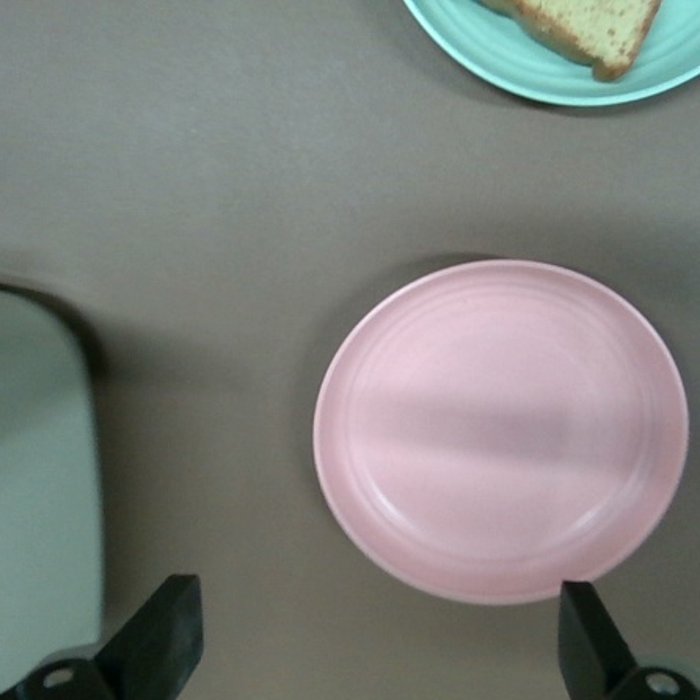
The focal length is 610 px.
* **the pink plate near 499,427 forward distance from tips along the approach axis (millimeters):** 188
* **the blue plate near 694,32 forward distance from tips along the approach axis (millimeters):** 131
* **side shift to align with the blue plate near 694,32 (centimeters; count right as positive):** +13.6
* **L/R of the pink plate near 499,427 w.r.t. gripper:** right
